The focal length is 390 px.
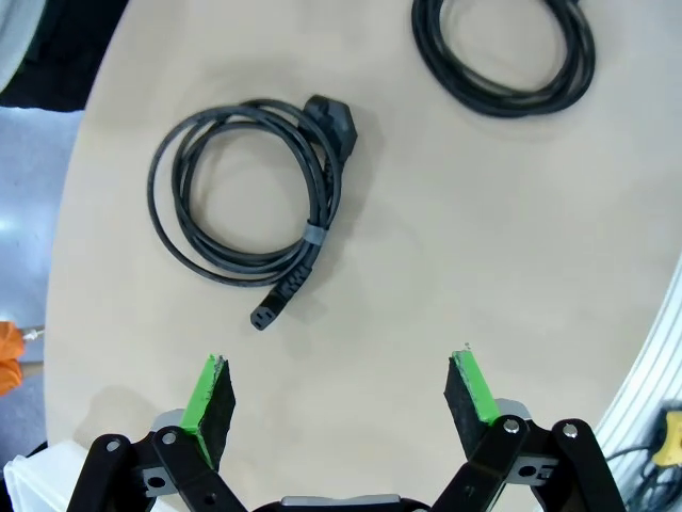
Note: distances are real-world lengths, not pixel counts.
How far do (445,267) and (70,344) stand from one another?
413mm

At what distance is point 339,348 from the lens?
0.315m

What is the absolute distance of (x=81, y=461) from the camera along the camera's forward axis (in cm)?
36.4

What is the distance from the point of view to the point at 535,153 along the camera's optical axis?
26.8 cm

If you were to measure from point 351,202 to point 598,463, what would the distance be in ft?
0.819

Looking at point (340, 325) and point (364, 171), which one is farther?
point (340, 325)

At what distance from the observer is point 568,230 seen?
0.272 metres

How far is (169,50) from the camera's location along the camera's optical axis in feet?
0.982

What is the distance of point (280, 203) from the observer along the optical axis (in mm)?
304

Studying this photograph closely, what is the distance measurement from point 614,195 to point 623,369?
0.521 feet

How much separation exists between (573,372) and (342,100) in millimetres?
302

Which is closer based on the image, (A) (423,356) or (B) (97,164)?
(A) (423,356)

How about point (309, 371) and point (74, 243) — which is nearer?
point (309, 371)

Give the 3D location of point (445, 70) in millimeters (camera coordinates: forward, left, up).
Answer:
(259, -79, 144)

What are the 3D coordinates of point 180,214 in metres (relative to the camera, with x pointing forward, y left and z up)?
(0.308, 0.136, 0.040)

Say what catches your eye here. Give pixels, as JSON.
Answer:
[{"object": "power cord", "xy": [311, 234]}]

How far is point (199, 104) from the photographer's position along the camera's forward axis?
0.302m

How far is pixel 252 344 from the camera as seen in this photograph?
326 millimetres
